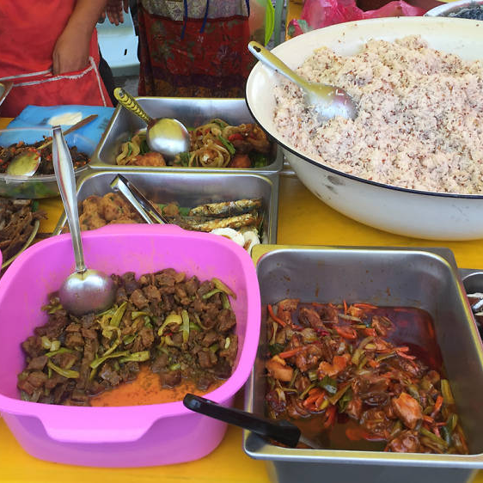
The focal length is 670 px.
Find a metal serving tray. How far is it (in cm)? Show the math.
Location: (452, 339)
Opposite edges: (318, 249), (460, 479)
Apparent size = √((460 - 318)² + (479 - 249)²) = 270 px
Actual size ≈ 32.7 cm
Depth = focal length × actual size / apparent size = 670 × 32.7 / 270 = 81.1 cm
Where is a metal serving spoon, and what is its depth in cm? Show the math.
Location: (84, 278)
Opposite edges: (57, 126), (91, 310)
Apparent size = √((91 - 57)² + (310 - 126)²) = 187 px
Actual size ≈ 22.2 cm
Depth = focal length × actual size / apparent size = 670 × 22.2 / 187 = 79.5 cm
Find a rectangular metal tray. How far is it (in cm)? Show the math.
Location: (189, 190)
Opposite edges: (79, 183), (277, 197)
Apparent size = √((277 - 79)² + (197 - 183)²) = 198 px
Actual size ≈ 32.2 cm
Depth = focal length × actual size / apparent size = 670 × 32.2 / 198 = 109.0 cm
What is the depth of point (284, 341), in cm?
80.4
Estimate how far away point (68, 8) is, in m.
1.493
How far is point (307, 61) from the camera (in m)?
1.094
